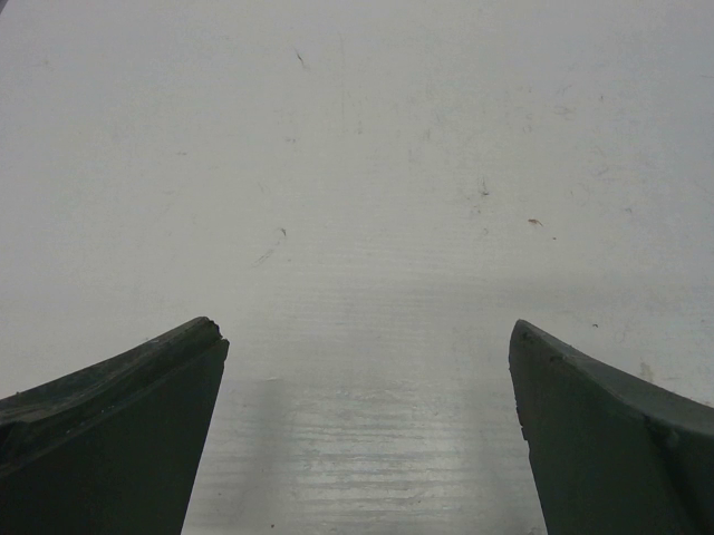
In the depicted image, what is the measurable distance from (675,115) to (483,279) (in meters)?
0.15

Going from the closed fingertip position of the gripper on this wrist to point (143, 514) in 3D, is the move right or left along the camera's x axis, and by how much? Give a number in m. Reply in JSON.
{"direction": "left", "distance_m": 0.045}

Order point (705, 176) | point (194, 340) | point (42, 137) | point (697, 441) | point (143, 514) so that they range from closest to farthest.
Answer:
point (697, 441)
point (143, 514)
point (194, 340)
point (705, 176)
point (42, 137)

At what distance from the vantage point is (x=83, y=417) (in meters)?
0.08

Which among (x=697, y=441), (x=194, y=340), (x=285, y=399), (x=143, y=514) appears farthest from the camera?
(x=285, y=399)

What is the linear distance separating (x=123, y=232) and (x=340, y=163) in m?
0.11

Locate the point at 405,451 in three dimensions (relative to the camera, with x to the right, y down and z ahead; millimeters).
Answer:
(18, 68, 176)

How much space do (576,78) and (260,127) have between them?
176 millimetres

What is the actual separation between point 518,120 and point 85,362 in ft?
0.77

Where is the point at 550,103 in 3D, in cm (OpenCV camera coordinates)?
(10.4, -8.8, 25.5)

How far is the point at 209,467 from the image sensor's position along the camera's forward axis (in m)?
0.18

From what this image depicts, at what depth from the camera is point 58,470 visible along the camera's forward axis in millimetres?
70

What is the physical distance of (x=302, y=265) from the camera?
0.711 feet

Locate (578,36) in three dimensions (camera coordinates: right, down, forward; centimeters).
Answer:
(13.1, -13.7, 27.9)

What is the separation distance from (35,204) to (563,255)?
253 mm

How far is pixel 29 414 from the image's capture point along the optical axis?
73mm

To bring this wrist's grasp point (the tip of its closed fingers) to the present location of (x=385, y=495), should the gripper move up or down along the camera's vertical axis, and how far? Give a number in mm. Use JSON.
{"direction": "down", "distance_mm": 62}

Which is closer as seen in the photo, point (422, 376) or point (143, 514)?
point (143, 514)

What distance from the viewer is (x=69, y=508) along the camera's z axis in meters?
0.07

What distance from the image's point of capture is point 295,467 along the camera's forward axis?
0.578 feet

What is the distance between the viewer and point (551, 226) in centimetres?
21.8

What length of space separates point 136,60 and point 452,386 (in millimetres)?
259

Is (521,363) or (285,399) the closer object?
(521,363)

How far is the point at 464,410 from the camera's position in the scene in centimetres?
18.2

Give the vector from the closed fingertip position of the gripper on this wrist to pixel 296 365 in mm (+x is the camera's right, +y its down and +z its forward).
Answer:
(-26, 20, 45)

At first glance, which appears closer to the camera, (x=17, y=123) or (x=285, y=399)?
(x=285, y=399)

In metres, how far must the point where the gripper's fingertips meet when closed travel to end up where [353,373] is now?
0.05
